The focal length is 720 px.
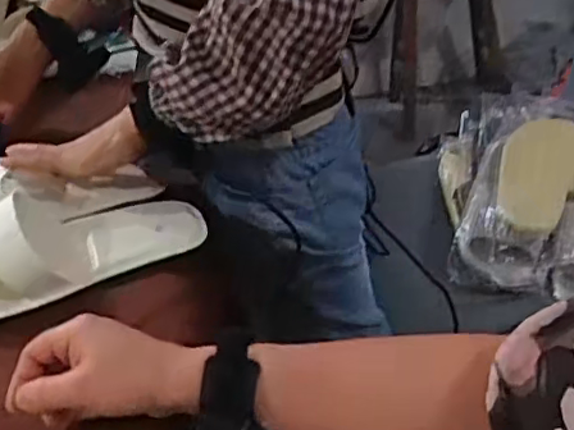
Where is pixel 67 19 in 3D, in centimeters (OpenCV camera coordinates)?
(-26.6, -23.7, 88.7)

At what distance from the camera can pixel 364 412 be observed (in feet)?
1.547

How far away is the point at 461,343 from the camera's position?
0.456 m

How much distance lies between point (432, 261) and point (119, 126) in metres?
0.637

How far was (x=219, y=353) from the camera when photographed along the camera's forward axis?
1.586ft

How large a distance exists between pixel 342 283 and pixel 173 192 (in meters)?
0.220

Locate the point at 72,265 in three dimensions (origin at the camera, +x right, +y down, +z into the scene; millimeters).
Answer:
(-189, 45, 643)

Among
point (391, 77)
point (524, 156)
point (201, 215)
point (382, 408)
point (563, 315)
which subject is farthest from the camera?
point (391, 77)

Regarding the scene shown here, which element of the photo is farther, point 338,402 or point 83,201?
point 83,201

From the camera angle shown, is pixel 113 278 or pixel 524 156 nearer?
pixel 113 278

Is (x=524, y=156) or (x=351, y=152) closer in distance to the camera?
(x=351, y=152)

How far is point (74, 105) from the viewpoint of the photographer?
3.029ft

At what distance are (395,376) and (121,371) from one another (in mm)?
182

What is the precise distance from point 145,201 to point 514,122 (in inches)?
25.90

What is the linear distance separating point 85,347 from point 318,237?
1.115 feet

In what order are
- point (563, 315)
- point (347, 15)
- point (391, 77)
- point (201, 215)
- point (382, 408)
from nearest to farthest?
point (563, 315) → point (382, 408) → point (347, 15) → point (201, 215) → point (391, 77)

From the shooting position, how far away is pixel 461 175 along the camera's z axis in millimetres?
1182

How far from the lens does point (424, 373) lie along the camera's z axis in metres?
0.457

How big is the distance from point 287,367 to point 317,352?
0.072ft

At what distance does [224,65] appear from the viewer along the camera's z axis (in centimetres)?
60.1

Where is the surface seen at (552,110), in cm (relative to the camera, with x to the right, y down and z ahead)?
(42.9, -16.9, 113.7)

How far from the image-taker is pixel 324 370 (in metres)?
0.474

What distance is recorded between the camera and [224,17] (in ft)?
1.878
